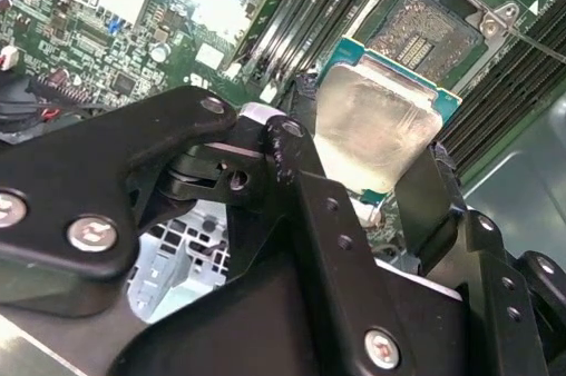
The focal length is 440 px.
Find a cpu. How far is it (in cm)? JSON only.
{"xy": [378, 122], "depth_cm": 14.4}
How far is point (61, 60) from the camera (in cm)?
25.6
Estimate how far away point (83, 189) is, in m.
0.07
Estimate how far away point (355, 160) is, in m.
0.15
